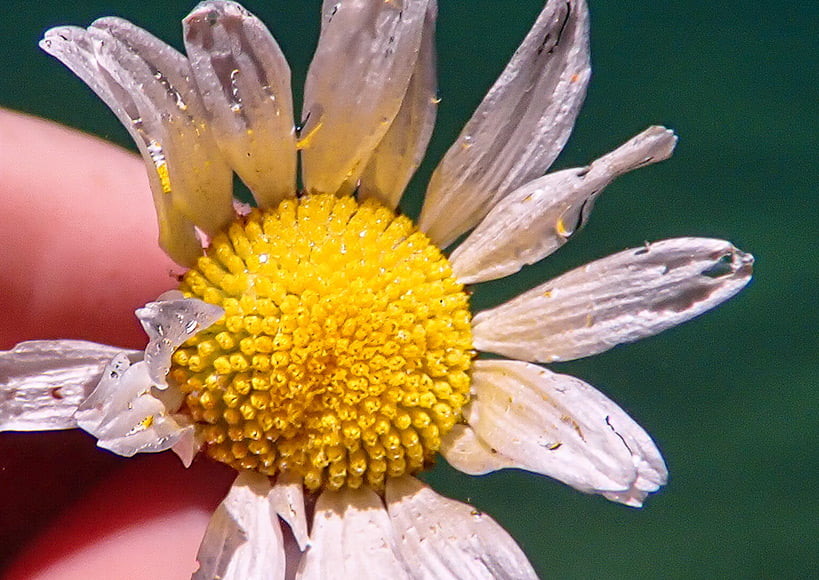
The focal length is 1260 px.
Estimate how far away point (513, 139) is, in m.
0.047
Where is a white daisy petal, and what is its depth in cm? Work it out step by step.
Pixel: (615, 300)
Opposite edges: (475, 344), (751, 258)
Apparent size = √((751 - 475)² + (344 - 258)²) = 289 px
Real size ≈ 1.0 cm
Distance from the camera = focal length × real size / apparent size = 1260 × 1.0 / 289 = 4.4 cm
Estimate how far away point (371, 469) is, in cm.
4.4
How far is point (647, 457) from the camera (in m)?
0.043
